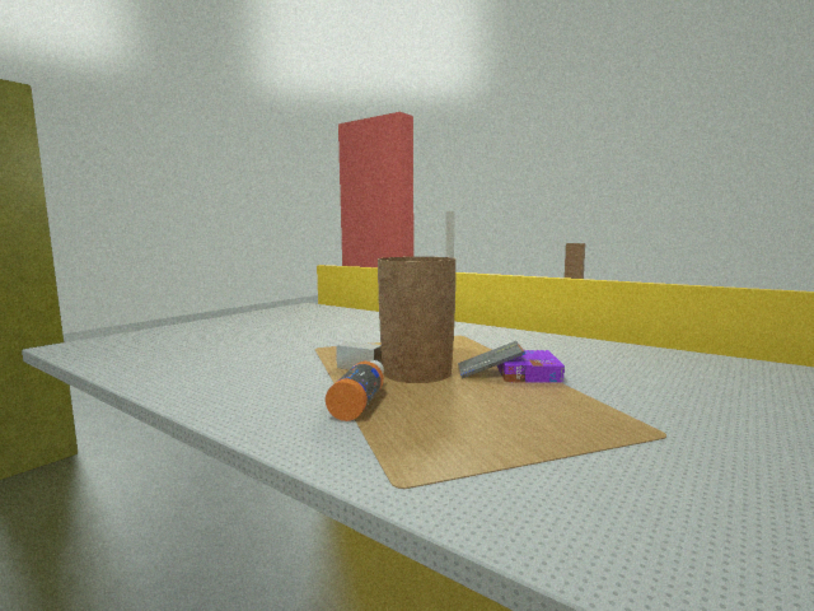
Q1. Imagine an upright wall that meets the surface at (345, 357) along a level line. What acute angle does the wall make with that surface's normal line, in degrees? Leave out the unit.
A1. 90

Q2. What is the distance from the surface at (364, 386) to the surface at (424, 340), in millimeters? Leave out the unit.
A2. 158

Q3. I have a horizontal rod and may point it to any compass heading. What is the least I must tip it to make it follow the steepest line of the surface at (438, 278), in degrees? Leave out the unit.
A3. 90

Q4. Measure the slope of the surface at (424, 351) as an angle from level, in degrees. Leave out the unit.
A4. 87

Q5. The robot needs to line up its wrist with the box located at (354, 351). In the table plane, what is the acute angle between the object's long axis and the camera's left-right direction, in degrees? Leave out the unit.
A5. 25

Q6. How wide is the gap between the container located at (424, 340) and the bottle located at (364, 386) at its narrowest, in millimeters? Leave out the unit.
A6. 28

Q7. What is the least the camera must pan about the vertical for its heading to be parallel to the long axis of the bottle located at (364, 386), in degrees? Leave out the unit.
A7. 12

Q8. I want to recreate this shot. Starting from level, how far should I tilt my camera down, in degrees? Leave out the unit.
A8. 9

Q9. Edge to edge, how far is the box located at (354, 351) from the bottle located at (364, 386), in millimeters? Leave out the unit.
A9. 61

